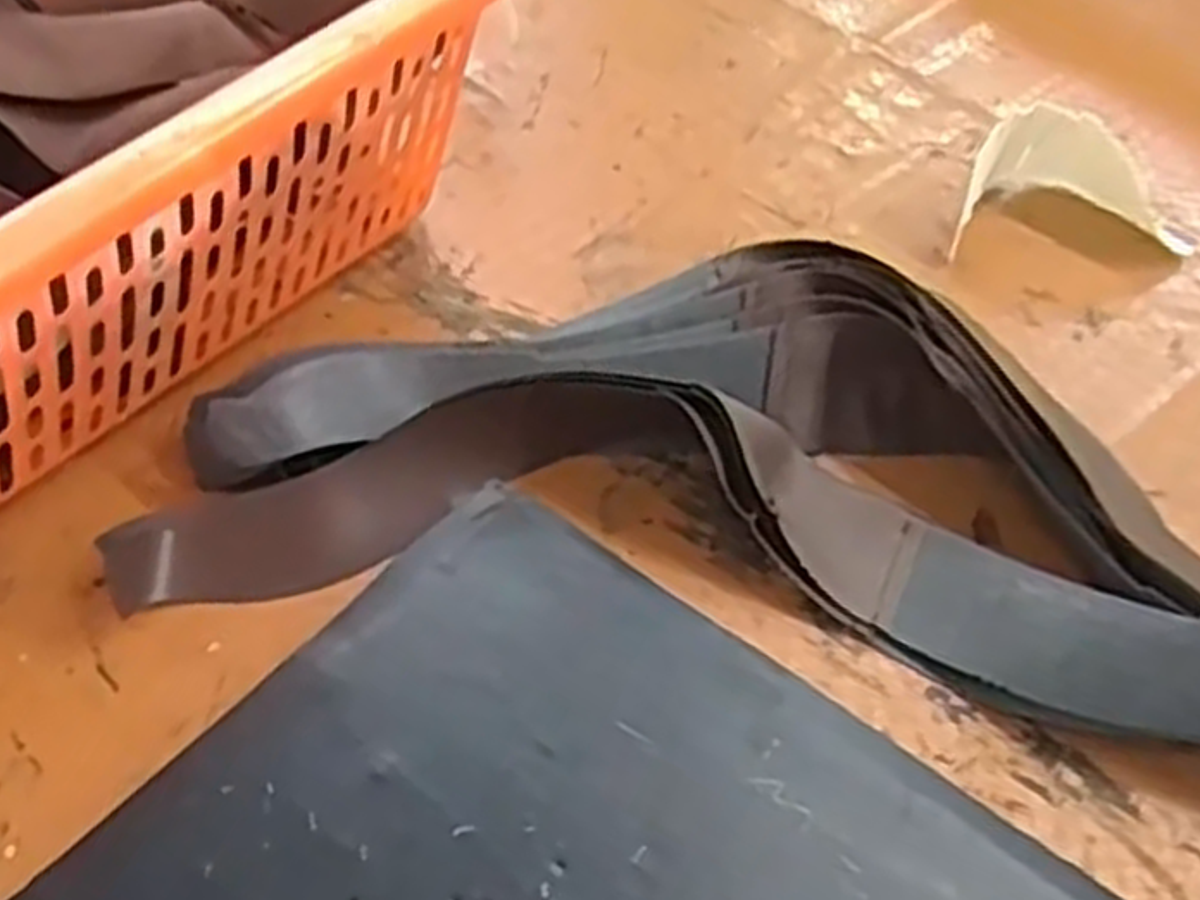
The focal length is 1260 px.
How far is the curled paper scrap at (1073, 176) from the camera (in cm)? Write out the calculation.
Edges: (948, 247), (1193, 247)
Physical size ≈ 12.6 cm
Size in the image = 1193 − 948 = 245 px
Distance from the camera = focal length × physical size / size in the image = 1260 × 12.6 / 245 = 64.8 cm
